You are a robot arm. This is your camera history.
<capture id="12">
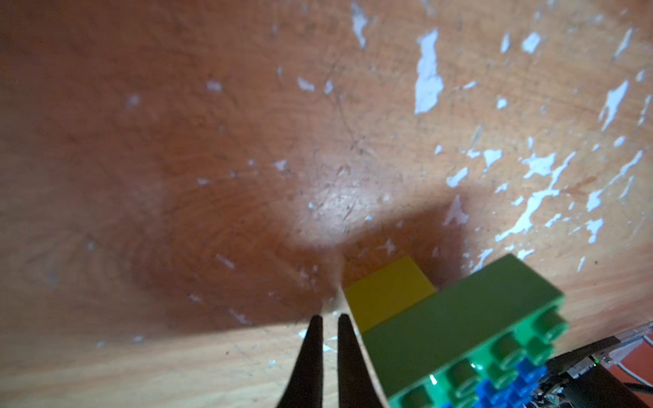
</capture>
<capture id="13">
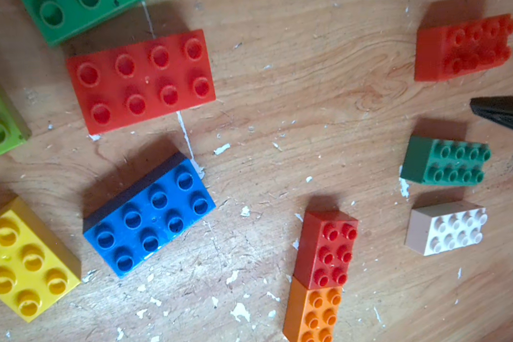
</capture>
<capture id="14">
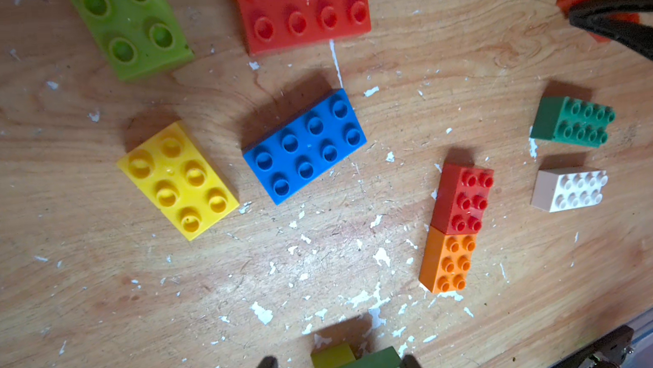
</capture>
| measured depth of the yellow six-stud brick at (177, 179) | 13.8 cm |
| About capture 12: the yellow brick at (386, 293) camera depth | 9.2 cm |
